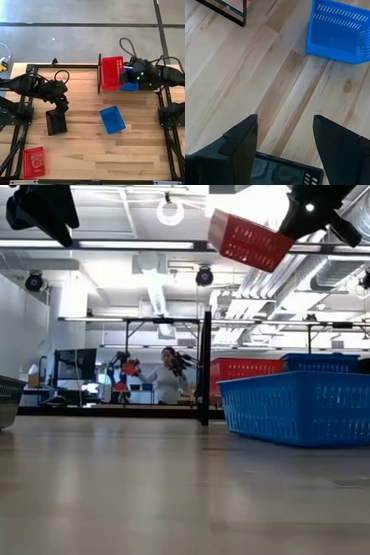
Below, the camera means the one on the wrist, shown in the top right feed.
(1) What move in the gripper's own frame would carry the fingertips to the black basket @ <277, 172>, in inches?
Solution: Left 0.1 inches; down 7.5 inches; forward 5.8 inches
